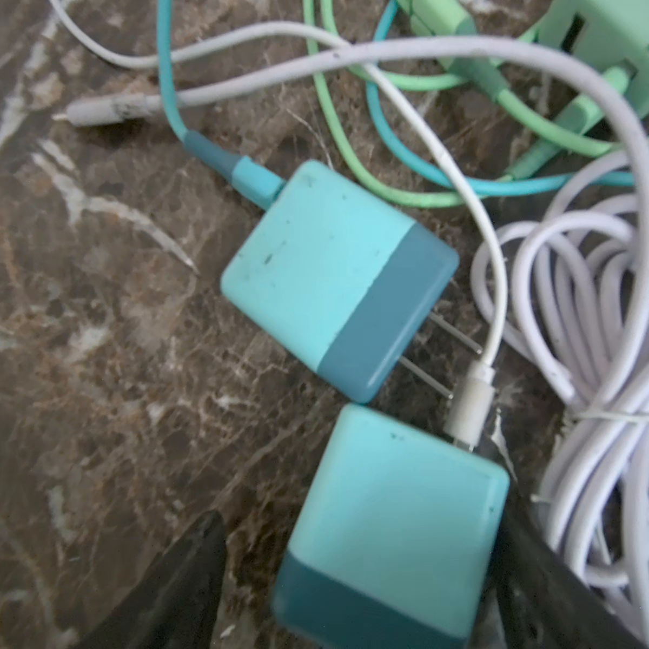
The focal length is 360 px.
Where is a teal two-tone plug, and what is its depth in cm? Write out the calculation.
Position in the image: (389, 528)
Edge pixels: (301, 511), (484, 582)
Span in pixels = sqrt((484 - 301)**2 + (582 - 511)**2) = 196 px
True span ~ 4.1 cm
Distance from the camera = focal length * true span / span in pixels = 360 * 4.1 / 196 = 7.5 cm
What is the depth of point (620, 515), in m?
0.098
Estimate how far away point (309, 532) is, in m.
0.079
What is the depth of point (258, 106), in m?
0.121
